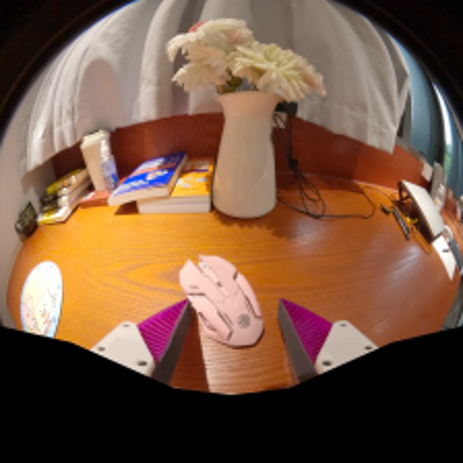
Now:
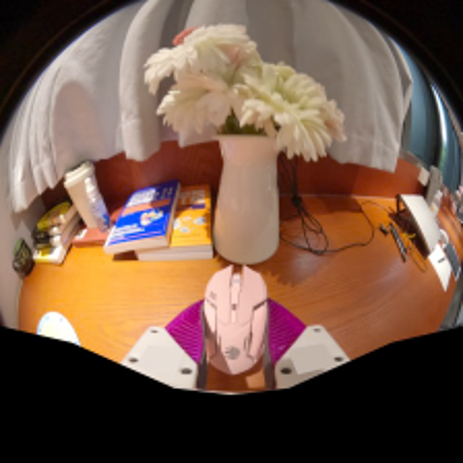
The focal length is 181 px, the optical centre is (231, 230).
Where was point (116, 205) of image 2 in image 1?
[126, 173]
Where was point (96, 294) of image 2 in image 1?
[92, 241]
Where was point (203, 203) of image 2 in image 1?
[206, 168]
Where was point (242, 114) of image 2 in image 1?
[235, 68]
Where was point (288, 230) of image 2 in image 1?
[287, 198]
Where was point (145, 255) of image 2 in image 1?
[146, 206]
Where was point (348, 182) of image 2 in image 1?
[349, 166]
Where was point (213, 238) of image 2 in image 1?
[212, 194]
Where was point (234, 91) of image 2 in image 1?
[229, 56]
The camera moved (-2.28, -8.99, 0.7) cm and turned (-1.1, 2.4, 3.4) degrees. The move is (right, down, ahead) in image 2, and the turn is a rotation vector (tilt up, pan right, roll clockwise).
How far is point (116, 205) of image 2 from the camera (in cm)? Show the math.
Same point in image 1: (126, 173)
Lens distortion: too large to triangulate
Depth ≈ 42.7 cm
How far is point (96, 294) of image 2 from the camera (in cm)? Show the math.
Same point in image 1: (92, 241)
Lens distortion: too large to triangulate
Depth ≈ 25.6 cm
